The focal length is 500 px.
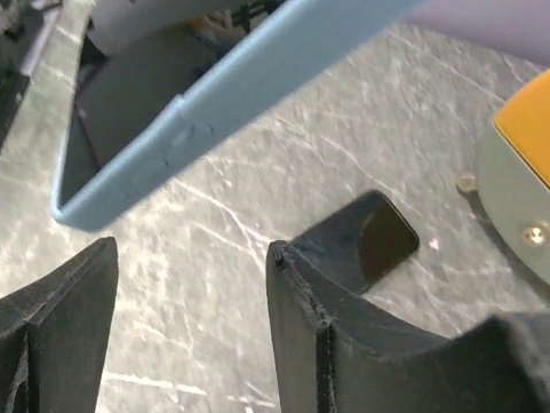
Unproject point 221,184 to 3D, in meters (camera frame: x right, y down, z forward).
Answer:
(-0.053, -0.021, 0.479)

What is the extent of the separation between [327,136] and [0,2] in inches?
13.49

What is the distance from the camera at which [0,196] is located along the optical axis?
401mm

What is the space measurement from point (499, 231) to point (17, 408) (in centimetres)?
54.3

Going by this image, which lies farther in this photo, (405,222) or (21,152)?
(405,222)

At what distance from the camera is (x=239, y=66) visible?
0.068 meters

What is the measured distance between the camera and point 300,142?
1.755 ft

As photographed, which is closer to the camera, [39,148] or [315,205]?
[39,148]

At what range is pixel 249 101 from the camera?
0.245ft

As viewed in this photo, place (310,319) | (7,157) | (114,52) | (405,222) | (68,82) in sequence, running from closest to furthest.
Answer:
(310,319) → (114,52) → (7,157) → (68,82) → (405,222)

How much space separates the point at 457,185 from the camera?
579 mm

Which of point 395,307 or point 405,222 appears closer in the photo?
point 395,307

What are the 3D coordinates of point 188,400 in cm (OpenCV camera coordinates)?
(-6.8, 15.1, 38.5)

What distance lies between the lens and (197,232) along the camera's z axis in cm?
45.0

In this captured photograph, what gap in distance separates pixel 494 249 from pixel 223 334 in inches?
12.40

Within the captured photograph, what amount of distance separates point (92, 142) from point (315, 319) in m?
0.074

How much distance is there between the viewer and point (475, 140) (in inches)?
24.68

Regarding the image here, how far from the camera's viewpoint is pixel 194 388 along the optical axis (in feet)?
1.283

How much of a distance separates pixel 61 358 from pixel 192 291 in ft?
1.109

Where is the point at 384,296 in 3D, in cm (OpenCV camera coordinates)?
(10.1, 8.5, 48.7)

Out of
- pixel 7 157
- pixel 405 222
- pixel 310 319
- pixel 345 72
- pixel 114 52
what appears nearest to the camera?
pixel 310 319

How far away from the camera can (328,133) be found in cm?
55.4

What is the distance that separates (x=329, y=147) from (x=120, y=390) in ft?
1.057
